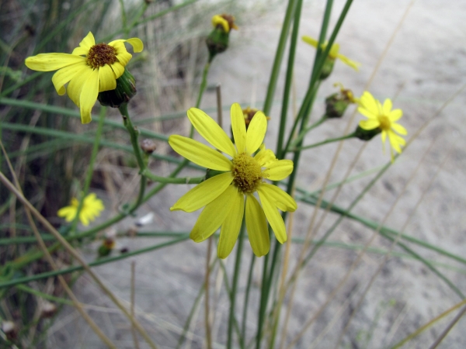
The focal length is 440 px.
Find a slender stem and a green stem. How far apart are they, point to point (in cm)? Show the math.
Slender stem: pixel (324, 142), depth ≈ 13.5 cm
Green stem: pixel (172, 178), depth ≈ 11.0 cm
Offset in the image plane ≈ 4.5 cm
Depth offset = 13.5 - 11.0 = 2.5 cm
Distance = √(offset in the image plane² + depth offset²) = √(4.5² + 2.5²) = 5.1 cm
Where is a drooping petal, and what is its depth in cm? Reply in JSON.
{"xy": [231, 226], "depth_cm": 9.9}
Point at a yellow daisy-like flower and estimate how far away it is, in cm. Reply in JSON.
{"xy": [235, 182], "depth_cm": 10.4}
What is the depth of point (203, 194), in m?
0.098
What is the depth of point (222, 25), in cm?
14.6
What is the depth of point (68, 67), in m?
0.104
